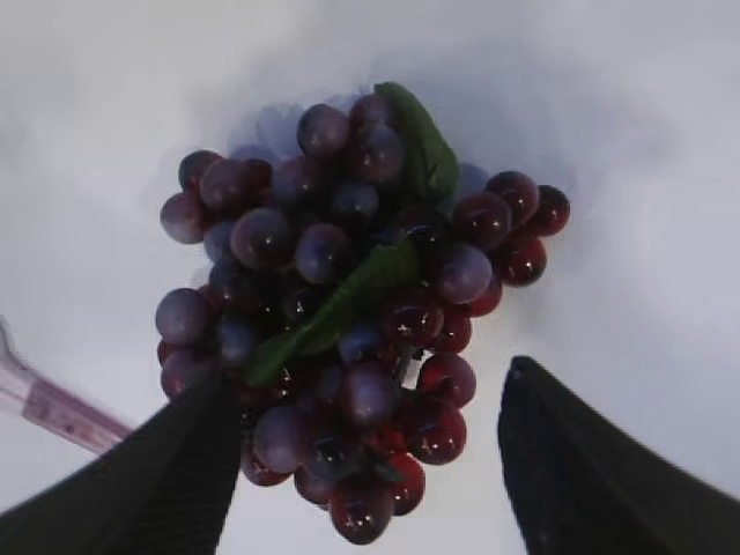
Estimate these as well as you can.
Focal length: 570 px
How much extra distance from the camera does the spot at (82, 71) have compared with the spot at (105, 480)?
6.0 inches.
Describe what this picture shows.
A bunch of dark purple and red grapes with green leaves lies on a white surface, with two dark gripper fingers at the bottom of the view.
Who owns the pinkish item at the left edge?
Can't tell from the photo.
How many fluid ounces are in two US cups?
Two US cups hold 16 US fluid ounces.
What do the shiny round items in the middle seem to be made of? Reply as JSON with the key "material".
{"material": "plastic"}
For this image, determine the depth of the spot at (524, 480).
4.1 inches.
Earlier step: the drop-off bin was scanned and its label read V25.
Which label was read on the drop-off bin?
The drop-off bin's label read V25.
If you measured straight from the spot at (690, 405) to the spot at (160, 261) with a ruler, what would you get?
8.6 inches.
